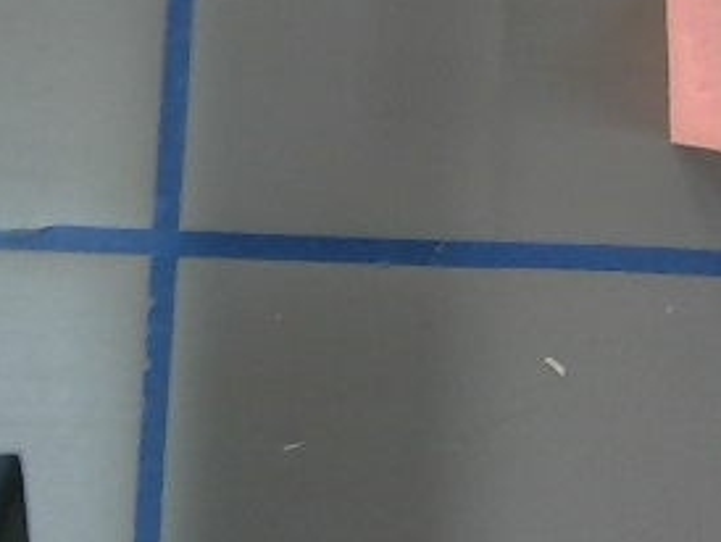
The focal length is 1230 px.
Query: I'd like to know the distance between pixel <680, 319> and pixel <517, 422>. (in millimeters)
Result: 72 mm.
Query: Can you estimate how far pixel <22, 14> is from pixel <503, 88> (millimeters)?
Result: 172 mm.
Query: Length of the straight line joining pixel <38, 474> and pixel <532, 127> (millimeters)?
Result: 220 mm.
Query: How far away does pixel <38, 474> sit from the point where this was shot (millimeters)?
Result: 449 mm.
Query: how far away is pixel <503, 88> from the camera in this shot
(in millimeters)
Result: 443 mm.
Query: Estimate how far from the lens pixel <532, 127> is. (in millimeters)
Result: 448 mm.
